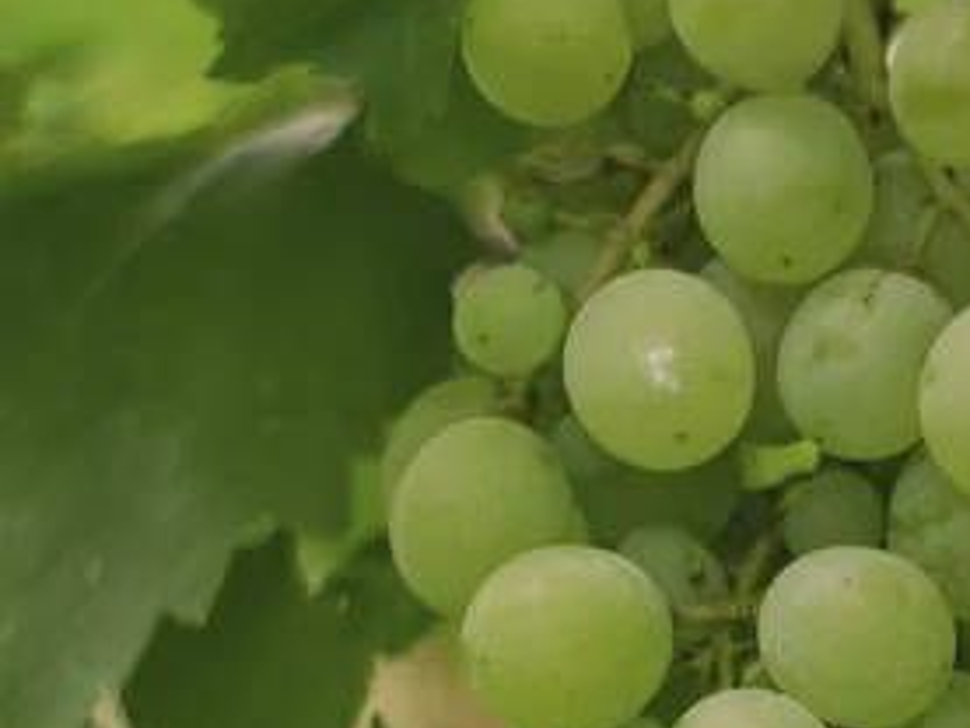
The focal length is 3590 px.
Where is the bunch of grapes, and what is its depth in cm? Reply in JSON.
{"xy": [835, 663], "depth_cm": 31.8}
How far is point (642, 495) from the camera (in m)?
0.344
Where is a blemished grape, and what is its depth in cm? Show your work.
Location: (569, 642)
Edges: (463, 656), (670, 631)
Apparent size = sqrt((670 - 463)^2 + (656 - 631)^2) = 209 px
Real size ≈ 1.9 cm
Depth = focal length * real size / apparent size = 3590 * 1.9 / 209 = 32.6 cm
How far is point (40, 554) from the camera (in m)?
0.371
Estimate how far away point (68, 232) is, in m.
0.386
